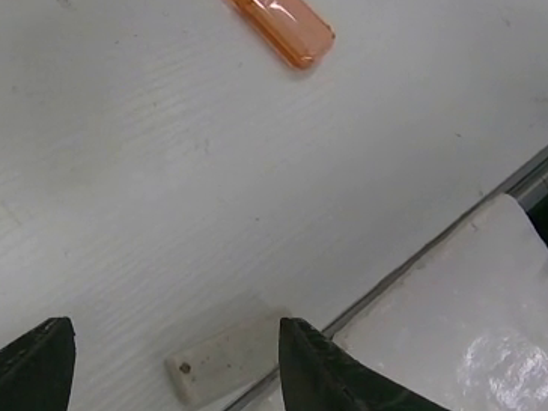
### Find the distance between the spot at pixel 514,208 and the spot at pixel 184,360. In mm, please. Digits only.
205

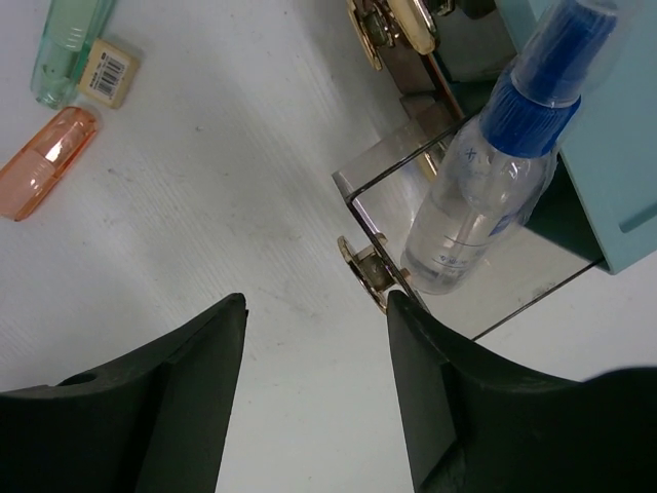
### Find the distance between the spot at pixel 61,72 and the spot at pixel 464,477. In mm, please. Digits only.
276

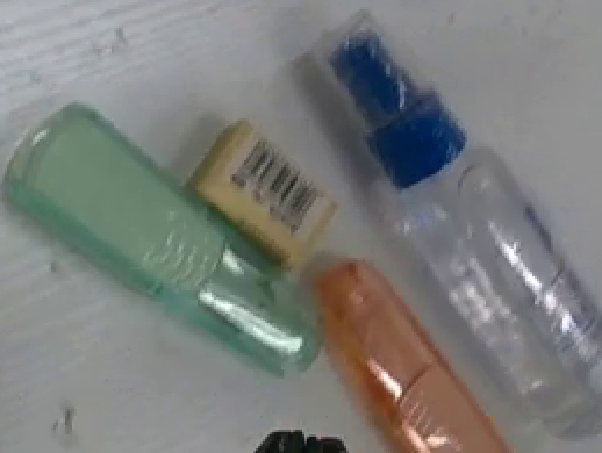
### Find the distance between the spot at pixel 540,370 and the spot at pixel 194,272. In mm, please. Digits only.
105

